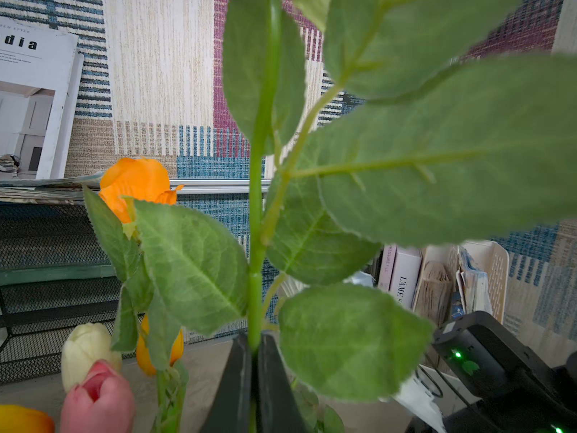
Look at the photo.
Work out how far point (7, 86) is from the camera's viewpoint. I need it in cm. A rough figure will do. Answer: Estimated at 28 cm.
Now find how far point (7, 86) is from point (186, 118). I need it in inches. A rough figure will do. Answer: Close to 11 in.
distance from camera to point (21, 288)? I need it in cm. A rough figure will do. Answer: Looks like 41 cm.
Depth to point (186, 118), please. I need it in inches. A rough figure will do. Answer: 19 in from the camera.
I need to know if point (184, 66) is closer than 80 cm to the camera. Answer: yes
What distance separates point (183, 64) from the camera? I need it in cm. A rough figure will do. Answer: The camera is 46 cm from point (183, 64).
